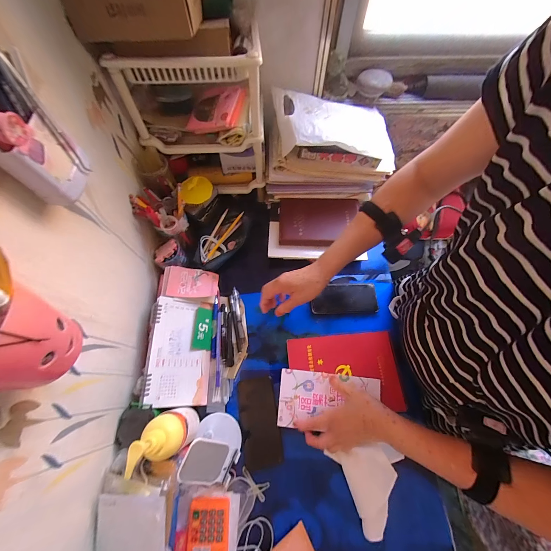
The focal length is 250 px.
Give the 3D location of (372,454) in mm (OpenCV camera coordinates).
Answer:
(185, 341, 470)

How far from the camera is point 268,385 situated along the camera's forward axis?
1.820 ft

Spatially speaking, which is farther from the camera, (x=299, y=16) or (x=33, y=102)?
(x=299, y=16)

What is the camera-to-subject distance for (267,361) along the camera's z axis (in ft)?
1.834

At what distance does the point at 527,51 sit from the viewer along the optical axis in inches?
7.92

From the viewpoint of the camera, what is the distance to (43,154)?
265 mm

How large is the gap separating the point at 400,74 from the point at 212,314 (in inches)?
31.45

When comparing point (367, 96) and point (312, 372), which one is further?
point (367, 96)

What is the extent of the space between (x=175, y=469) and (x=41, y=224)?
429 mm

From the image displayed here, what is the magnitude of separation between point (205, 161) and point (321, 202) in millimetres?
334

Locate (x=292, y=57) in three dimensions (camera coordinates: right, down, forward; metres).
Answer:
(0.037, -0.483, 0.544)

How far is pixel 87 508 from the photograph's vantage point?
0.362 meters

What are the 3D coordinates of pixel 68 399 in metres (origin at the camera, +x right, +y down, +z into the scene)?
(-0.282, 0.169, 0.336)

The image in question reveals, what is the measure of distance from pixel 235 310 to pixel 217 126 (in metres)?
0.398

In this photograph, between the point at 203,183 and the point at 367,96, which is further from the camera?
the point at 367,96

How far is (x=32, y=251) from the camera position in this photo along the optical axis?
11.33 inches

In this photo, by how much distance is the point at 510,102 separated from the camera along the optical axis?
0.220 meters

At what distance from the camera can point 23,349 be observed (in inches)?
8.00

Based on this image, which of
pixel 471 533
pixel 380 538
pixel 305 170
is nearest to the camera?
pixel 380 538

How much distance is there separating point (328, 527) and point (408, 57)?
108.5 cm

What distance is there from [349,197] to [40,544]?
2.682 ft

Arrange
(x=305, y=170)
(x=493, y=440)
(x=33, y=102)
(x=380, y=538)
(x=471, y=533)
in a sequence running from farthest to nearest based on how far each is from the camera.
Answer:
(x=471, y=533), (x=305, y=170), (x=380, y=538), (x=493, y=440), (x=33, y=102)

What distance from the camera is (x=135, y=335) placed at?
1.666 ft
